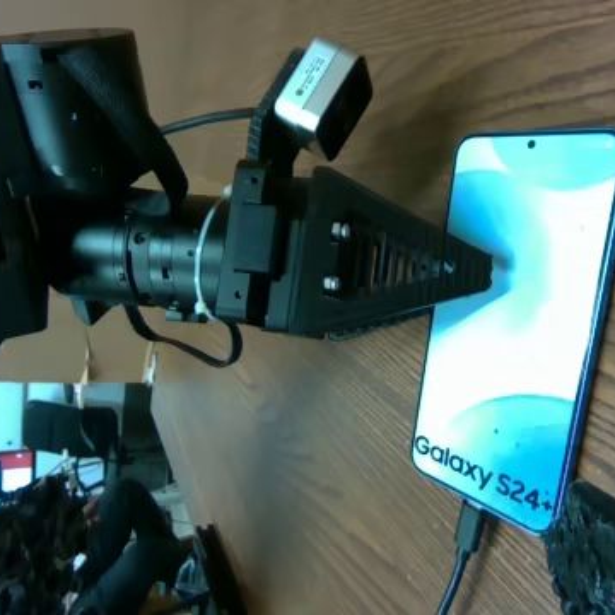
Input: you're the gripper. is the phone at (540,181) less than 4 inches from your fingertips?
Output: no
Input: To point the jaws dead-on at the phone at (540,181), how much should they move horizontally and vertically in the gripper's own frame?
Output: right by 3.4 inches, then up by 0.9 inches
